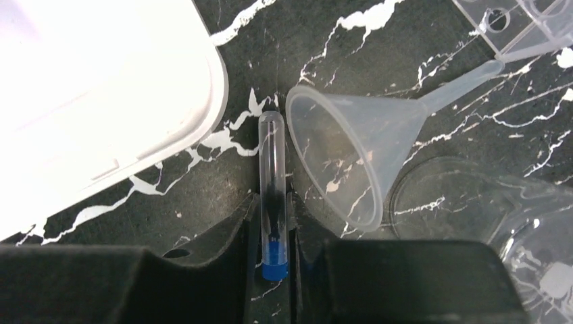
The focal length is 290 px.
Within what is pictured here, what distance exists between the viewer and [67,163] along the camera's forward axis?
13.8cm

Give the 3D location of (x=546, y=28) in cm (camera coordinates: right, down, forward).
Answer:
(10.0, -5.3, 11.1)

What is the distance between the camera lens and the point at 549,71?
0.469 ft

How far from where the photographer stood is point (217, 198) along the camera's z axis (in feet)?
0.500

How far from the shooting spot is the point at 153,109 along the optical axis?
0.442ft

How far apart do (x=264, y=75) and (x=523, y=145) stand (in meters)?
0.137

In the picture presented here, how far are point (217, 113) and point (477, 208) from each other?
0.142 metres

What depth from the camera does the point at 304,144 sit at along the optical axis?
148mm

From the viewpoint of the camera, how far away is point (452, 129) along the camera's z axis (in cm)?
14.7

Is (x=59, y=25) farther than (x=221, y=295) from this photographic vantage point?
Yes

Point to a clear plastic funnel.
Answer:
(352, 155)

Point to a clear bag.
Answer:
(486,216)

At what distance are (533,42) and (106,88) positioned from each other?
0.621ft

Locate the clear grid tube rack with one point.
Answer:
(520, 28)

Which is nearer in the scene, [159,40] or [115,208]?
[159,40]

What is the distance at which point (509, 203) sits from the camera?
0.153m

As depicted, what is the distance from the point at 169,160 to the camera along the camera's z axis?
0.149 meters

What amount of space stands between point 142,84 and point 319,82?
0.083m

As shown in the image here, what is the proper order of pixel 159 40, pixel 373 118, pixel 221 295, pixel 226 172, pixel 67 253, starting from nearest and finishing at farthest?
pixel 67 253 < pixel 221 295 < pixel 373 118 < pixel 159 40 < pixel 226 172

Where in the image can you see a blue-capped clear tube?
[273,196]

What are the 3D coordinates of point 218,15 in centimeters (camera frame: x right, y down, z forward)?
(-3.3, -7.1, 13.9)
